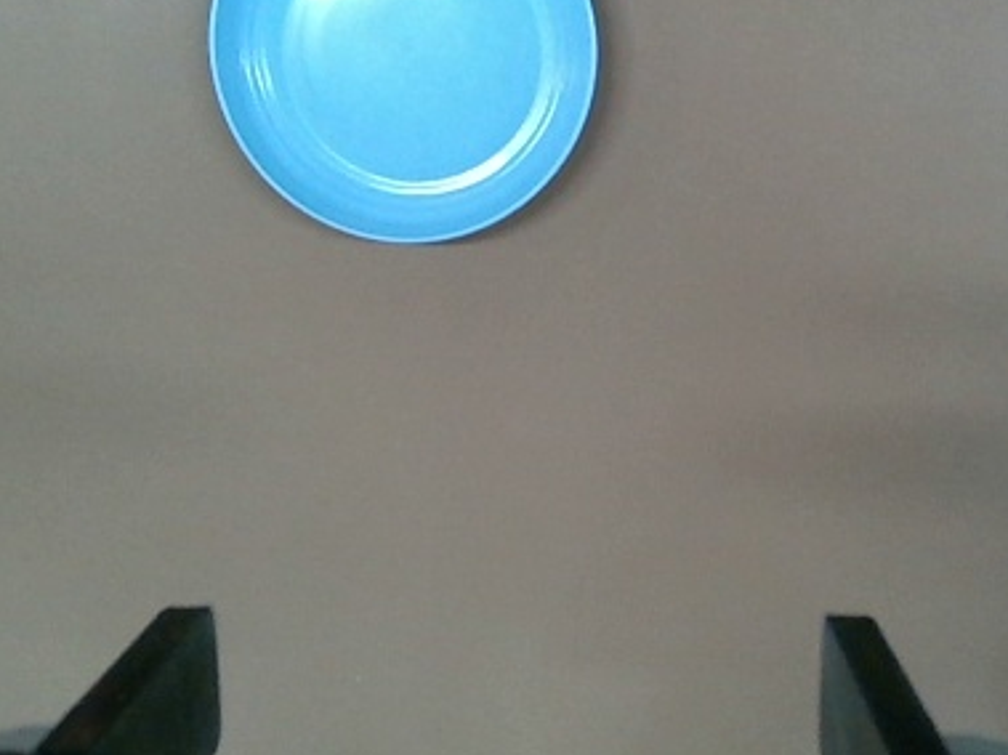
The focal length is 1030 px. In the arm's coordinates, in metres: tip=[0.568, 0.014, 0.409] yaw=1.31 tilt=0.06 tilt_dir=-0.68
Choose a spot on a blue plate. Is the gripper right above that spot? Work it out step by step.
Blue plate: pixel (405, 22)
Going straight down, the gripper lands at: (589, 242)
Gap right in the image ≈ -0.095 m
Gap up in the image ≈ 0.120 m
Image right, in the arm's axes = (cos(yaw), sin(yaw)) = (cos(1.31), sin(1.31)) = (0.258, 0.966)
Image up, in the arm's axes = (-sin(yaw), cos(yaw)) = (-0.966, 0.258)
Move = gap right × image right + gap up × image up = -0.095 × (0.258, 0.966) + 0.120 × (-0.966, 0.258) = (-0.140, -0.061) m
New position = tip + move = (0.568, 0.014) + (-0.140, -0.061) = (0.428, -0.047) m
Distance to move = √((-0.140)² + (-0.061)²) = 0.153 m
Lined up (within 0.02 m)? 0.153 ≥ 0.02, so no
